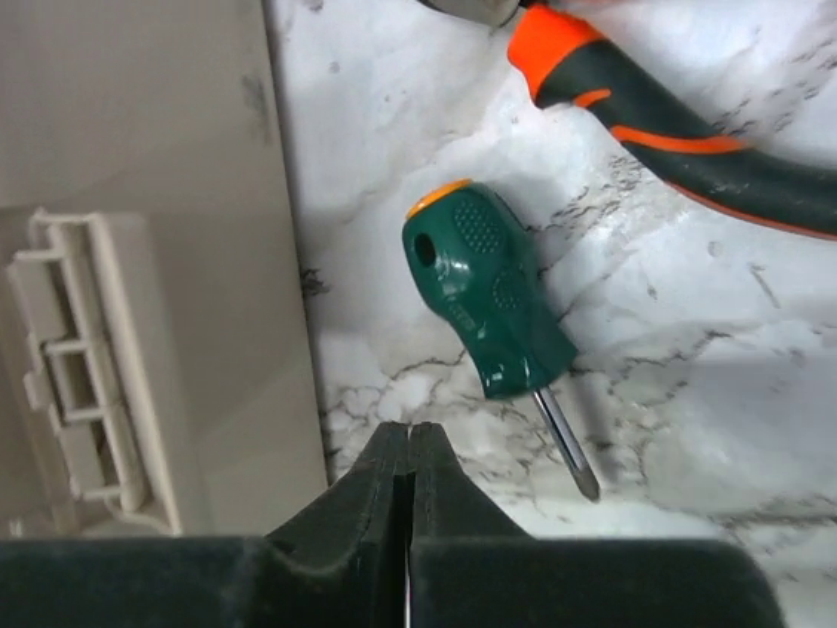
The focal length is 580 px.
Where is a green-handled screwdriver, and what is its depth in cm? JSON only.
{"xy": [471, 253], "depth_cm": 14.9}
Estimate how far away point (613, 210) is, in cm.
15.1
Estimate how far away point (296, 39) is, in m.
0.211
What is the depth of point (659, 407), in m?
0.158
